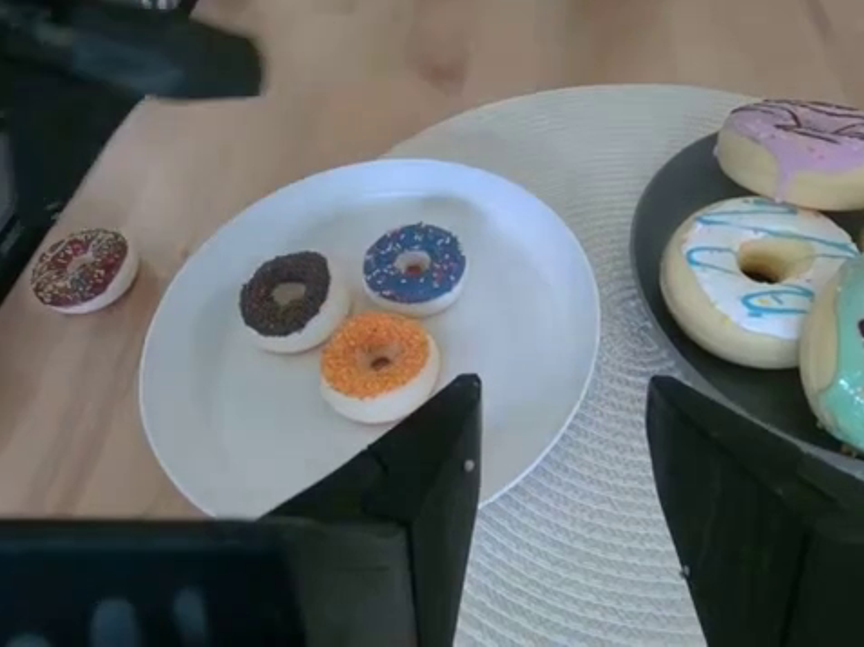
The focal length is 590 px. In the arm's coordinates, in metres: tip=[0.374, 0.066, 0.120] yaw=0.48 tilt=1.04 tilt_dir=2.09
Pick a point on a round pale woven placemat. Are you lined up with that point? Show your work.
Round pale woven placemat: at (573, 571)
Spot straight below the gripper: (559, 586)
Offset right in the image ≈ 0.005 m
Offset up in the image ≈ 0.005 m
Image right, in the arm's axes = (cos(yaw), sin(yaw)) = (cos(0.48), sin(0.48)) = (0.887, 0.462)
Image up, in the arm's axes = (-sin(yaw), cos(yaw)) = (-0.462, 0.887)
Move = offset right × image right + offset up × image up = 0.005 × (0.887, 0.462) + 0.005 × (-0.462, 0.887) = (0.002, 0.007) m
Target = tip + move = (0.374, 0.066) + (0.002, 0.007) = (0.376, 0.073) m
Length of the move = √(0.002² + 0.007²) = 0.007 m
Lined up (within 0.02 m)? 0.007 < 0.02, so yes
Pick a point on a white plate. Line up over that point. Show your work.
White plate: at (247, 435)
Spot straight below the gripper: (559, 586)
Offset right in the image ≈ -0.119 m
Offset up in the image ≈ 0.055 m
Image right, in the arm's axes = (cos(yaw), sin(yaw)) = (cos(0.48), sin(0.48)) = (0.887, 0.462)
Image up, in the arm's axes = (-sin(yaw), cos(yaw)) = (-0.462, 0.887)
Move = offset right × image right + offset up × image up = -0.119 × (0.887, 0.462) + 0.055 × (-0.462, 0.887) = (-0.131, -0.006) m
Target = tip + move = (0.374, 0.066) + (-0.131, -0.006) = (0.243, 0.060) m
Length of the move = √((-0.131)² + (-0.006)²) = 0.131 m
Lined up already (within 0.02 m)? 0.131 ≥ 0.02, so no
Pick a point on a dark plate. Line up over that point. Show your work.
Dark plate: at (691, 183)
Spot straight below the gripper: (559, 586)
Offset right in the image ≈ 0.073 m
Offset up in the image ≈ 0.175 m
Image right, in the arm's axes = (cos(yaw), sin(yaw)) = (cos(0.48), sin(0.48)) = (0.887, 0.462)
Image up, in the arm's axes = (-sin(yaw), cos(yaw)) = (-0.462, 0.887)
Move = offset right × image right + offset up × image up = 0.073 × (0.887, 0.462) + 0.175 × (-0.462, 0.887) = (-0.016, 0.189) m
Target = tip + move = (0.374, 0.066) + (-0.016, 0.189) = (0.358, 0.255) m
Length of the move = √((-0.016)² + 0.189²) = 0.190 m
Lined up already (within 0.02 m)? 0.190 ≥ 0.02, so no
